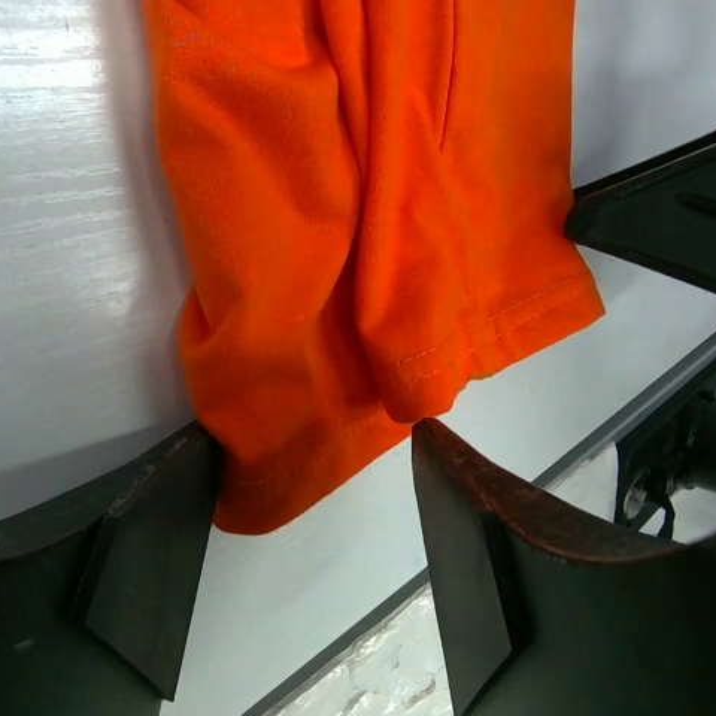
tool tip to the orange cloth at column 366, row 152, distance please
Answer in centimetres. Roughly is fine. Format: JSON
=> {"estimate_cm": 7}
